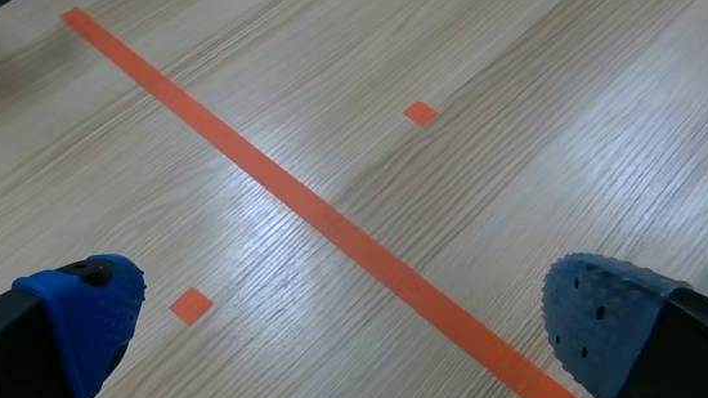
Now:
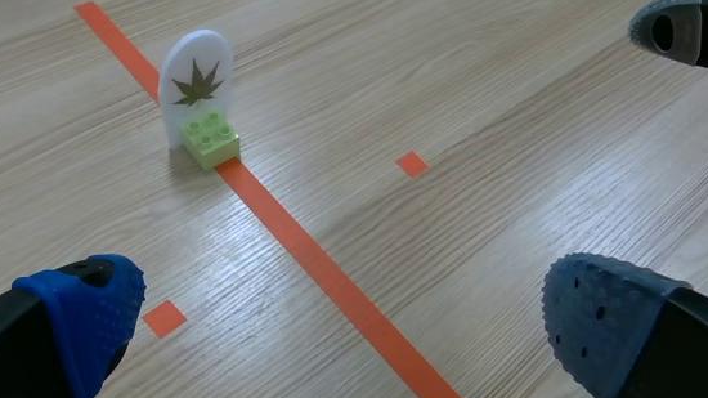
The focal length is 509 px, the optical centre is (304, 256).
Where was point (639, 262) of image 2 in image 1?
[678, 174]
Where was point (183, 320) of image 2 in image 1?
[210, 304]
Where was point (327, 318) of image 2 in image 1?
[354, 281]
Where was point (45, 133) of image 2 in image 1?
[50, 143]
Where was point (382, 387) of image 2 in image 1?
[421, 341]
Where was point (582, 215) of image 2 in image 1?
[609, 136]
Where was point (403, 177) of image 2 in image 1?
[413, 127]
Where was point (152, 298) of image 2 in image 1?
[176, 286]
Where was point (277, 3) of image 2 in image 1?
out of view
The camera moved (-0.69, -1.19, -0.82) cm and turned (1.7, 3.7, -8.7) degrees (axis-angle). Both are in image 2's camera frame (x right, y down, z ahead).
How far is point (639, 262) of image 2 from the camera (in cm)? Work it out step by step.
Match in image 1: (678, 174)
Lens distortion: small
Without the rotation = (678, 174) rotated by (-1.7, -3.7, 8.7) degrees = (635, 245)
Disparity in y = 245 − 262 = -17 px
Pixels from centre = 245 − 256 = -11 px
Depth = (focal length × move down − pixels from centre × move ahead) ÷ disparity = (509 × (-1.19) − (-11) × (-0.82)) ÷ (-17) = (-605.71 − 9.02) ÷ (-17) = -614.73 ÷ (-17) = 36.2 cm
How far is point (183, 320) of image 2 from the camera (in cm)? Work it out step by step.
Match in image 1: (210, 304)
Lens distortion: small
Without the rotation = (210, 304) rotated by (-1.7, -3.7, 8.7) degrees = (168, 302)
Disparity in y = 302 − 320 = -18 px
Pixels from centre = 302 − 256 = 46 px
Depth = (focal length × move down − pixels from centre × move ahead) ÷ disparity = (509 × (-1.19) − 46 × (-0.82)) ÷ (-18) = (-605.71 − (-37.72)) ÷ (-18) = -567.99 ÷ (-18) = 31.6 cm
